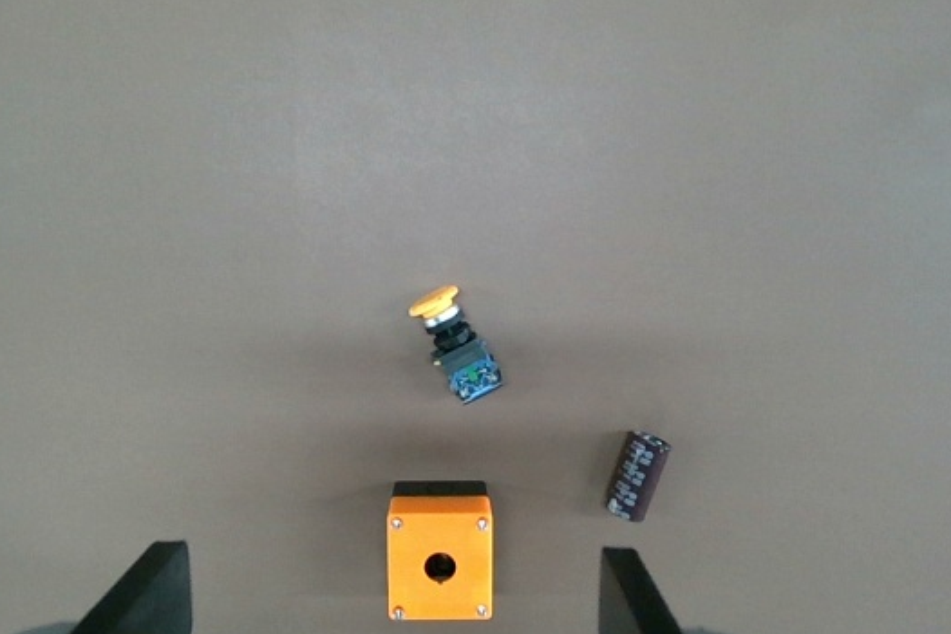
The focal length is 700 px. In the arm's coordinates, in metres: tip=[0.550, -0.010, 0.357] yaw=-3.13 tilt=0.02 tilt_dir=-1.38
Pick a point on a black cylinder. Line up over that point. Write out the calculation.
Black cylinder: pixel (637, 474)
Where the gripper would land: (430, 345)
Offset right in the image ≈ 0.149 m
Offset up in the image ≈ -0.095 m
Image right, in the arm's axes = (cos(yaw), sin(yaw)) = (cos(-3.13), sin(-3.13)) = (-1.000, -0.012)
Image up, in the arm's axes = (-sin(yaw), cos(yaw)) = (0.012, -1.000)
Move = offset right × image right + offset up × image up = 0.149 × (-1.000, -0.012) + (-0.095) × (0.012, -1.000) = (-0.150, 0.093) m
Target = tip + move = (0.550, -0.010) + (-0.150, 0.093) = (0.400, 0.083) m
Length of the move = √((-0.150)² + 0.093²) = 0.176 m
Already lined up (within 0.02 m)? 0.176 ≥ 0.02, so no
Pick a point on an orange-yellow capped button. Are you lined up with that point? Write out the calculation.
Orange-yellow capped button: pixel (458, 344)
Where the gripper would land: (430, 345)
Offset right in the image ≈ 0.020 m
Offset up in the image ≈ 0.004 m
Image right, in the arm's axes = (cos(yaw), sin(yaw)) = (cos(-3.13), sin(-3.13)) = (-1.000, -0.012)
Image up, in the arm's axes = (-sin(yaw), cos(yaw)) = (0.012, -1.000)
Move = offset right × image right + offset up × image up = 0.020 × (-1.000, -0.012) + 0.004 × (0.012, -1.000) = (-0.020, -0.004) m
Target = tip + move = (0.550, -0.010) + (-0.020, -0.004) = (0.530, -0.014) m
Length of the move = √((-0.020)² + (-0.004)²) = 0.02040 m
Lined up (within 0.02 m)? 0.02040 ≥ 0.02, so no
